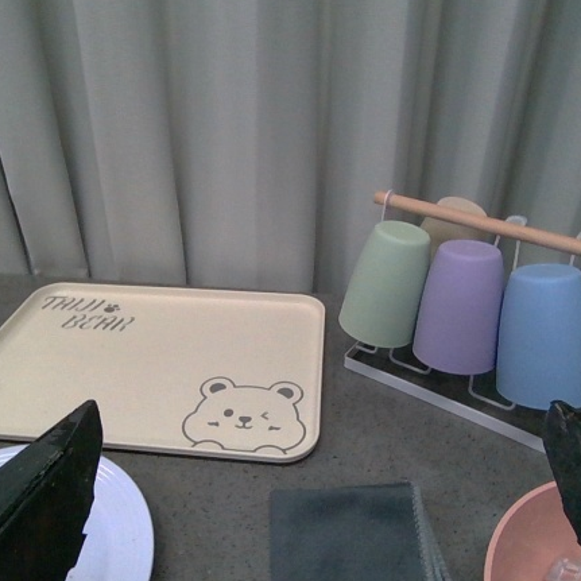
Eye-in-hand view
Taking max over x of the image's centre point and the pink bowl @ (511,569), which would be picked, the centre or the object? the object
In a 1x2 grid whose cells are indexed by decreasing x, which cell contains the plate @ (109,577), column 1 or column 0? column 1
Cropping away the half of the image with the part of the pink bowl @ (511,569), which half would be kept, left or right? left
